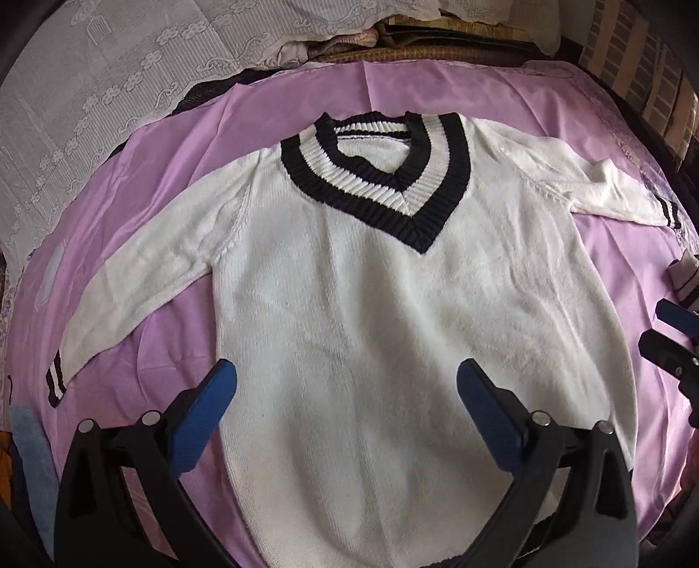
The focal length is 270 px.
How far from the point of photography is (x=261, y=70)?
428mm

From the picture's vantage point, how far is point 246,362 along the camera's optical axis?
17.0 centimetres

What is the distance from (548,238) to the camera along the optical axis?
18.7cm

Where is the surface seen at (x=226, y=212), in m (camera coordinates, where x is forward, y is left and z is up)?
(0.244, 0.119, 0.074)

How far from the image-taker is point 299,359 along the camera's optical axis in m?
0.171

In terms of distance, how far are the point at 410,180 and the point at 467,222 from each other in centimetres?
6.6

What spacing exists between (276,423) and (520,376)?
16.1cm

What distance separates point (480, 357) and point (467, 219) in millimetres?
116

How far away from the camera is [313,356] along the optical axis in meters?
0.172

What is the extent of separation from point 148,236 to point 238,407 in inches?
8.94

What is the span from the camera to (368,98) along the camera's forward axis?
32.2 cm

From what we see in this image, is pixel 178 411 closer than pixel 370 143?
Yes

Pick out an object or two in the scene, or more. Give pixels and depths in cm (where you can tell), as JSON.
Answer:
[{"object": "small white knit sweater", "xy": [393, 306], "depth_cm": 17.3}, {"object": "brick wall", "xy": [647, 66]}, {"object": "purple sheet", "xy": [166, 341], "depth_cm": 19.2}, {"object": "light blue cloth", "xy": [31, 441]}]

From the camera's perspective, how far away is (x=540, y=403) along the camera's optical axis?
0.444ft

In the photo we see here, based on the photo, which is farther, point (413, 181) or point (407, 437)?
point (413, 181)

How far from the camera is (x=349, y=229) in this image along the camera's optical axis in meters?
0.212

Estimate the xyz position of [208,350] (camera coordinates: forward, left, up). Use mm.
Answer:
(187, 107, -50)

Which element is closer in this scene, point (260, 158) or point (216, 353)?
point (216, 353)
